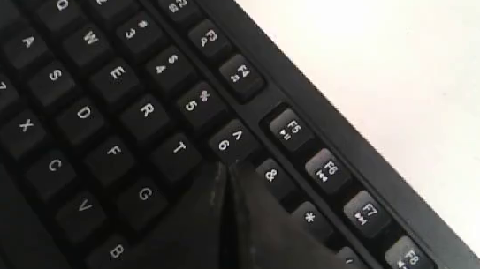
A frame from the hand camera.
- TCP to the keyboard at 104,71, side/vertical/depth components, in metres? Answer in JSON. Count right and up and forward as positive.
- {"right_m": -0.045, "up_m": 0.024, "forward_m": 0.058}
